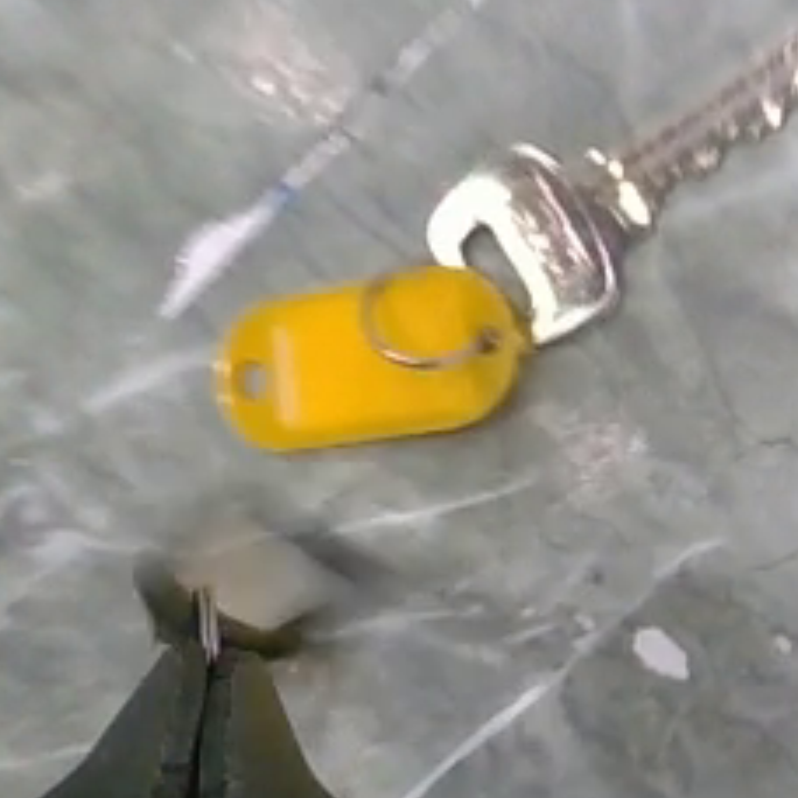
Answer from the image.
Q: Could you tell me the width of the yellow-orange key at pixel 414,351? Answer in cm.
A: 2.1cm.
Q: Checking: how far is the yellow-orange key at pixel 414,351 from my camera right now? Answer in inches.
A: 7.3in.
